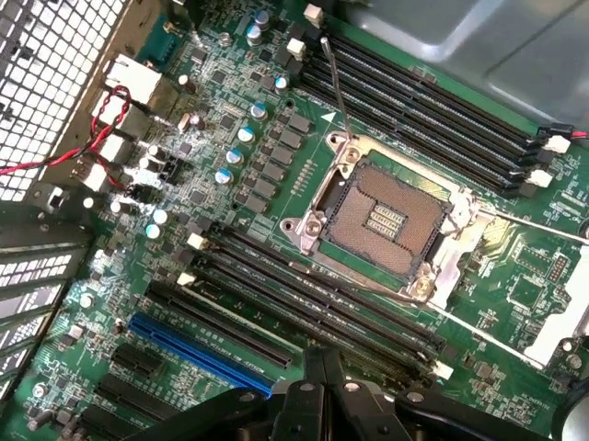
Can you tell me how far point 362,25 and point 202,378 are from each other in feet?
0.736

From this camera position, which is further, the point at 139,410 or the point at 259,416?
the point at 139,410

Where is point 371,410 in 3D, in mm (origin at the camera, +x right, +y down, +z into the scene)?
(19, 47, 90)

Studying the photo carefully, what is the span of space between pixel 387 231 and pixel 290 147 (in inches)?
2.89

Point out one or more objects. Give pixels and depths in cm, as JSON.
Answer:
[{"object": "open processor socket", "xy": [386, 220], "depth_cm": 20.7}]

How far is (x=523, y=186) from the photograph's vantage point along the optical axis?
0.188 metres

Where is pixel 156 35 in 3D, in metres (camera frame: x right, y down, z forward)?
(-0.075, -0.105, 0.198)

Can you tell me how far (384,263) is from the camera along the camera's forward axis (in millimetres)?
206

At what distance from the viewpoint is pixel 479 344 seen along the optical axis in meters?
0.208

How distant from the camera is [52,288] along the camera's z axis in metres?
0.197

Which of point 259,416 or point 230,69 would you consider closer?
point 259,416

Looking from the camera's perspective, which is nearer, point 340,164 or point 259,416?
point 259,416

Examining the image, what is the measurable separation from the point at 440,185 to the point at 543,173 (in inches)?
2.00

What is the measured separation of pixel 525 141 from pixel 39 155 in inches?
9.89

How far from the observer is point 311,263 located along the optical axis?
0.684 ft

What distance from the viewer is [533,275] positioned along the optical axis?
8.16 inches

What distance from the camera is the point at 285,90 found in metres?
0.206

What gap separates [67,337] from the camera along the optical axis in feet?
0.679
